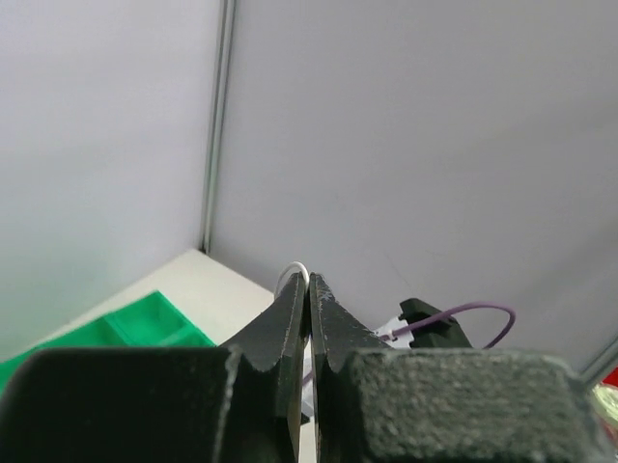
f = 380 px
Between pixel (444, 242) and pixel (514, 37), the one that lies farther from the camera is pixel (444, 242).
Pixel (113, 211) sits 816 millimeters from the camera.
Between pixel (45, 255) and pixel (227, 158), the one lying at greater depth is pixel (227, 158).
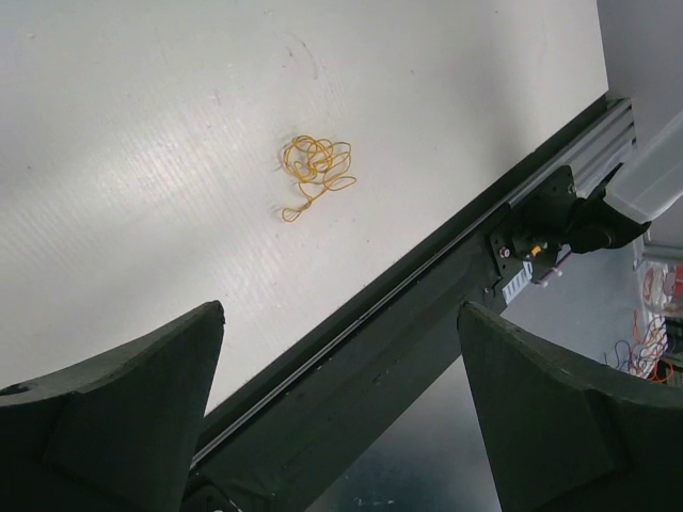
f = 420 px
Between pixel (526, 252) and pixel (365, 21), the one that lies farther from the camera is pixel (526, 252).
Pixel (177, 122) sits 319 millimeters from the camera.
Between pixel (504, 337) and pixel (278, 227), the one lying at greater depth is pixel (278, 227).
